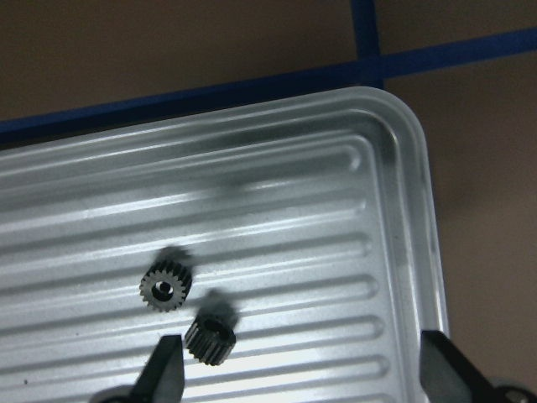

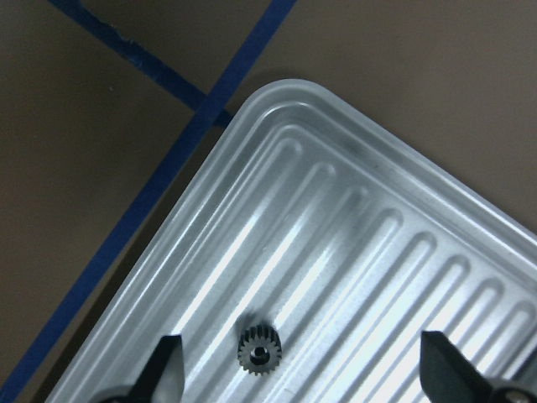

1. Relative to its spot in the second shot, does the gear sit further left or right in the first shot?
Left
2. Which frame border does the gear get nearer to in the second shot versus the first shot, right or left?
Right
